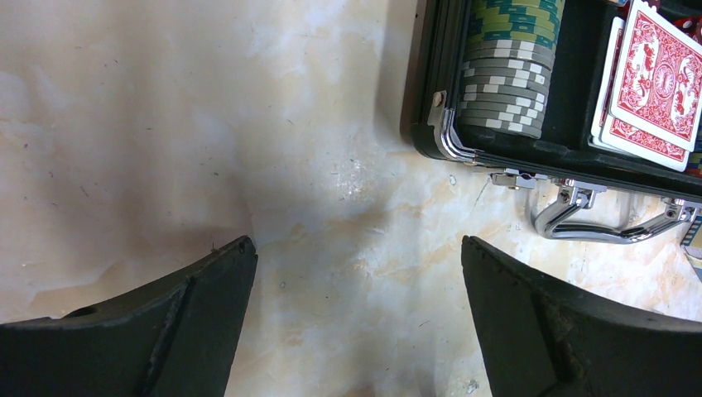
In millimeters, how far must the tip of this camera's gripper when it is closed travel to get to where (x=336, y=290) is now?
36

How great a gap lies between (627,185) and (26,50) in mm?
274

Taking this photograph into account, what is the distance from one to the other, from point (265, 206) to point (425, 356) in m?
0.12

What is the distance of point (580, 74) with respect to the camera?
0.626 ft

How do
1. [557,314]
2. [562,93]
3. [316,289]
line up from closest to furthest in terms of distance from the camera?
[557,314] → [316,289] → [562,93]

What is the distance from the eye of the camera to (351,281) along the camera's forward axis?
0.574ft

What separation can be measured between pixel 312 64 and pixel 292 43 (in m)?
0.01

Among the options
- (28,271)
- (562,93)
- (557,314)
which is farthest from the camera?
(562,93)

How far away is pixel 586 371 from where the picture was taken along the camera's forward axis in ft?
0.22

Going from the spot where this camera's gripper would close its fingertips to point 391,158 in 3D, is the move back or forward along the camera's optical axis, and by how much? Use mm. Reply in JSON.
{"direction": "forward", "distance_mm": 26}

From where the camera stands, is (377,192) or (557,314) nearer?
(557,314)

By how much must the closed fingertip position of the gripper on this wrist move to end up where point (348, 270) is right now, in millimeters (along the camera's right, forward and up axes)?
(-4, 24, -15)

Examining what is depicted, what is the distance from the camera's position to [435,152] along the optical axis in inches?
6.14

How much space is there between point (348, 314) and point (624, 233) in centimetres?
20.6

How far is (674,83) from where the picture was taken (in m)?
0.21

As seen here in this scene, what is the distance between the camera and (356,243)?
173 mm

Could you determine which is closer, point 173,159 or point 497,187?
point 173,159

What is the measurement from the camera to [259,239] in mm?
155

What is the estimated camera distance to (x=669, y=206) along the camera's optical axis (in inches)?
9.12

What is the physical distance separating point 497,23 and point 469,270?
0.10 m

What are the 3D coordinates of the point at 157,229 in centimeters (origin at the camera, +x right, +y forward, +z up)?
(-7.8, 13.9, -1.2)

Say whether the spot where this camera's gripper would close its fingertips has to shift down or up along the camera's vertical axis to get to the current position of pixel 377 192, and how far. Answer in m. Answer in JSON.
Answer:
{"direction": "up", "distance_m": 0.022}

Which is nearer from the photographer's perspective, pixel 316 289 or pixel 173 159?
pixel 173 159

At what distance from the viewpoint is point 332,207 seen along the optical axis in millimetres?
166

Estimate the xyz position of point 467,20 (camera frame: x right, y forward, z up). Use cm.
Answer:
(4.5, 14.6, 7.3)

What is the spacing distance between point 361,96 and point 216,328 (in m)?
0.11

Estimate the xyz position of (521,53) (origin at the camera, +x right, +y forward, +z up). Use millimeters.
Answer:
(65, 140, 57)
